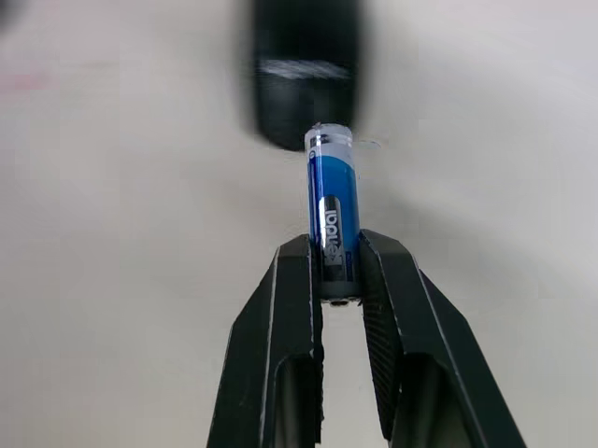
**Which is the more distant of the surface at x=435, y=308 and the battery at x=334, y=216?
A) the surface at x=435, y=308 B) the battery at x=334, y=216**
B

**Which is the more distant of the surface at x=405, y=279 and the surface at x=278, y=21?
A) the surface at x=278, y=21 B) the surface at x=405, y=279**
A

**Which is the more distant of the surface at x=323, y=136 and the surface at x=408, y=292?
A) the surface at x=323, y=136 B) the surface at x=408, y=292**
A

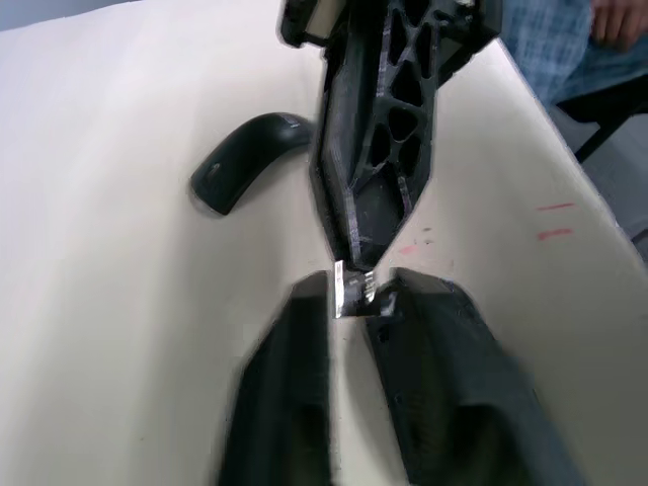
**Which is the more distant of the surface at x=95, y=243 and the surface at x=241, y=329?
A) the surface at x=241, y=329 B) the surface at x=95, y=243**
B

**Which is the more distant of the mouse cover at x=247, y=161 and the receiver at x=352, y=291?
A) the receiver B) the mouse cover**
B

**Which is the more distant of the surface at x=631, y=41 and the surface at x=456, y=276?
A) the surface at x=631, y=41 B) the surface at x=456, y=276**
A

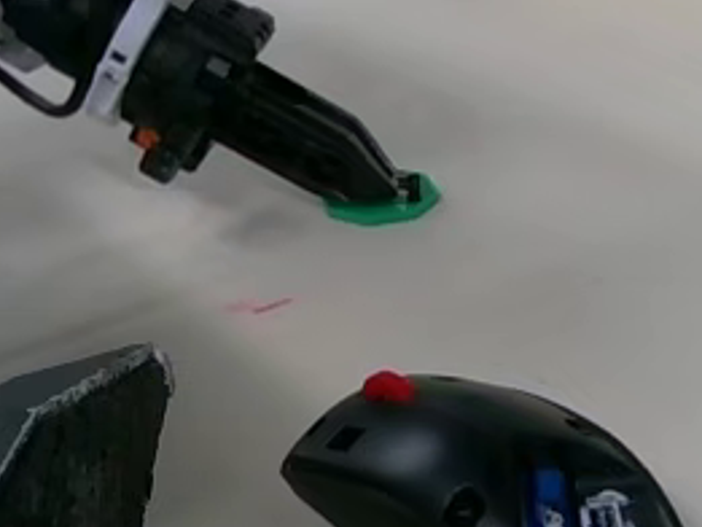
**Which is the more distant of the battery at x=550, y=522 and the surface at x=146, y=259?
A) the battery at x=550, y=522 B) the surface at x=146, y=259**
B

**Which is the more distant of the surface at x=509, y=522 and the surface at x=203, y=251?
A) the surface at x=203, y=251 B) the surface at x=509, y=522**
A

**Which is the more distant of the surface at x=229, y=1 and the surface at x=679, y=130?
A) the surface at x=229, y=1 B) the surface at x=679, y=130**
B

